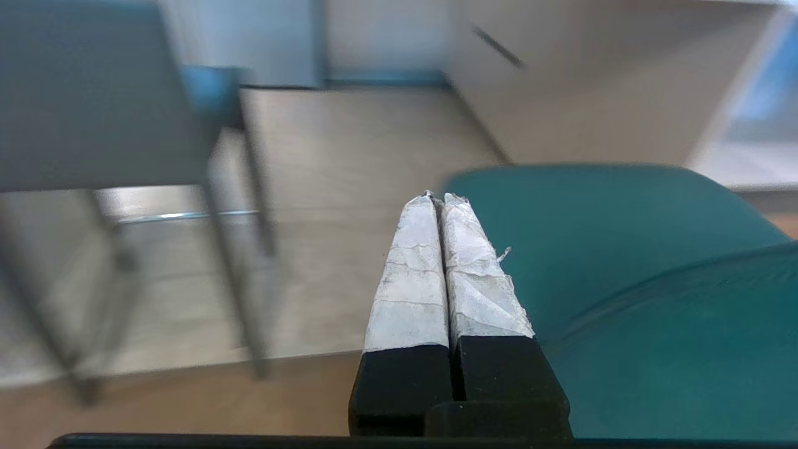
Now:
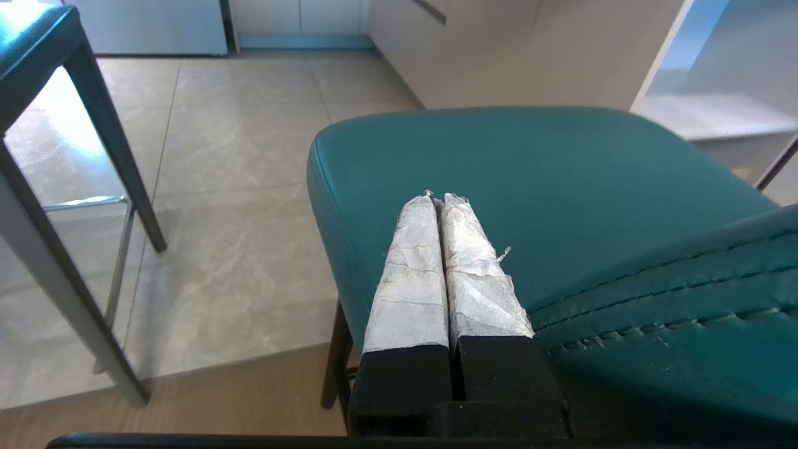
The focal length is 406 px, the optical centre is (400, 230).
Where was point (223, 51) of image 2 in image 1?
[314, 84]
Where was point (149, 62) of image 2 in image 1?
[255, 93]
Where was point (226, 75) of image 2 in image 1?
[319, 106]
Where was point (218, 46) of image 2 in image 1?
[309, 79]
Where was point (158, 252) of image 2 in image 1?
[269, 256]
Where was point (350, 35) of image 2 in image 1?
[428, 72]
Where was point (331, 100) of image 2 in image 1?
[410, 132]
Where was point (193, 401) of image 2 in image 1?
[299, 381]
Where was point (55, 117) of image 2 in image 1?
hidden
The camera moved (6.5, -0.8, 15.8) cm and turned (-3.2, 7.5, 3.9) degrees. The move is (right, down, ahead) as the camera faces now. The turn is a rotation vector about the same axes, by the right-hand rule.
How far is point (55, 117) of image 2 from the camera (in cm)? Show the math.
In image 1: hidden, so can't triangulate
Depth by eye ≈ 151.7 cm
